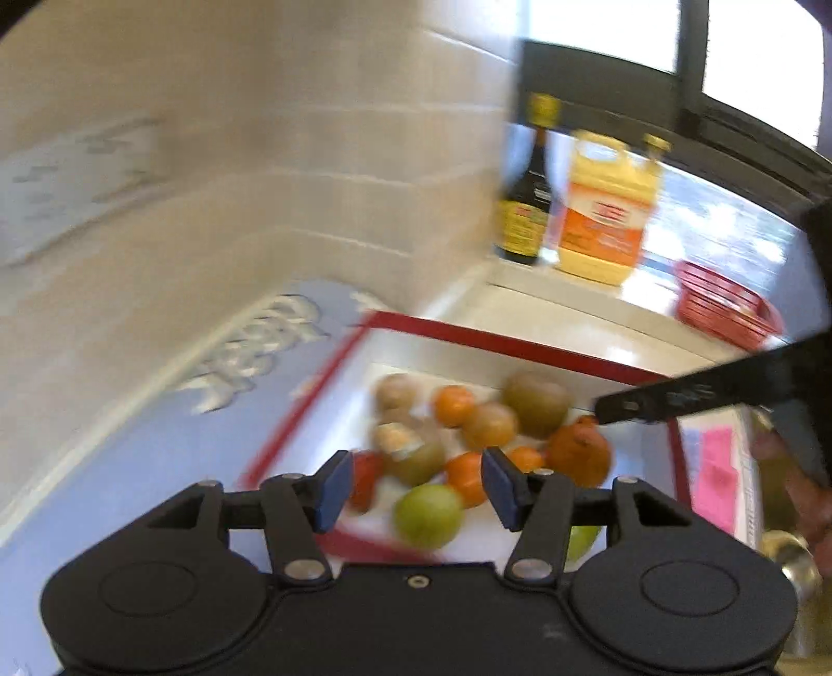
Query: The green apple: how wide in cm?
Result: About 5.0cm.
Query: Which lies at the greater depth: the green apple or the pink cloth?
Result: My answer is the pink cloth.
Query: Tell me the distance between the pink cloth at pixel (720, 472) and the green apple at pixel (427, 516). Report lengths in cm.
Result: They're about 29.6cm apart.
